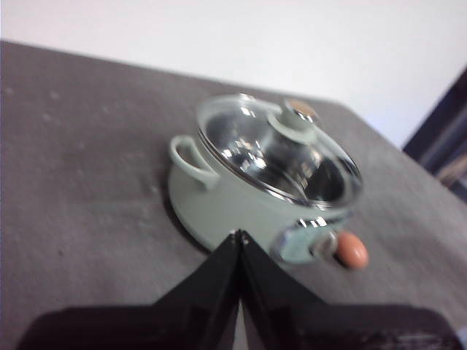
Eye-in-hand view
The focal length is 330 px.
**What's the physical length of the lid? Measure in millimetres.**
238 mm

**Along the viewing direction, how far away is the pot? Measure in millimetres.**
442 mm

